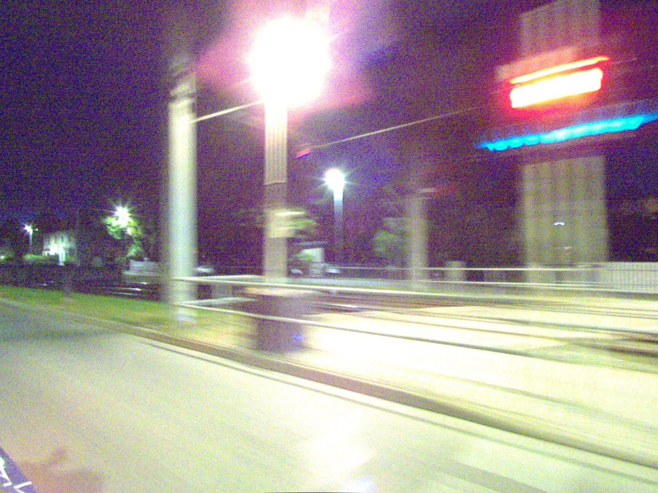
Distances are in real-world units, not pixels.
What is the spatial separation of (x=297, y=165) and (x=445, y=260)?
1237 centimetres

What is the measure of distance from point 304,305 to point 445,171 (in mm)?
13955

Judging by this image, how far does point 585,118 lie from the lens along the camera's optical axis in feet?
11.8

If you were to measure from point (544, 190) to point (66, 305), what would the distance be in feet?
110

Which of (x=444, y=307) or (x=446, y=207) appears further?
(x=446, y=207)

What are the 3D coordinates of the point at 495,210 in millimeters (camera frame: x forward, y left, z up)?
(20244, -8069, 1715)

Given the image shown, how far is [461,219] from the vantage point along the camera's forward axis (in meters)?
21.0

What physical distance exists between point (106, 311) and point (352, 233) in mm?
35387

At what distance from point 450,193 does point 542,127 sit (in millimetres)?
18182

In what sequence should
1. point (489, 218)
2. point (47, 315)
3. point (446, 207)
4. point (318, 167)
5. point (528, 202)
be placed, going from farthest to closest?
1. point (528, 202)
2. point (318, 167)
3. point (446, 207)
4. point (489, 218)
5. point (47, 315)

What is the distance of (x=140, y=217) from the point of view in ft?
147

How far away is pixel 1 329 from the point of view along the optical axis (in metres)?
8.21

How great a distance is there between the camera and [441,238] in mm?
21317

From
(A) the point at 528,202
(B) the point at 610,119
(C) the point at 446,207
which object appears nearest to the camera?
(B) the point at 610,119

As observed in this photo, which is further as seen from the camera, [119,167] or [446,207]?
[119,167]

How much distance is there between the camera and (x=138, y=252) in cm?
4444

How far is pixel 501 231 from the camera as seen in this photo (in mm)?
20084

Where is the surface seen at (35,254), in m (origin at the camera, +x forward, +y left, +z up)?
(76.45, 56.02, -1.51)

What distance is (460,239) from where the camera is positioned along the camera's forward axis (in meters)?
20.6

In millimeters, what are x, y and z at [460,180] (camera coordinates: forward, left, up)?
(20855, -6593, 3206)

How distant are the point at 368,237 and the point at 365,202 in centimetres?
1123

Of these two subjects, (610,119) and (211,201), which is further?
(211,201)

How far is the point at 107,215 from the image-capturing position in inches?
1778
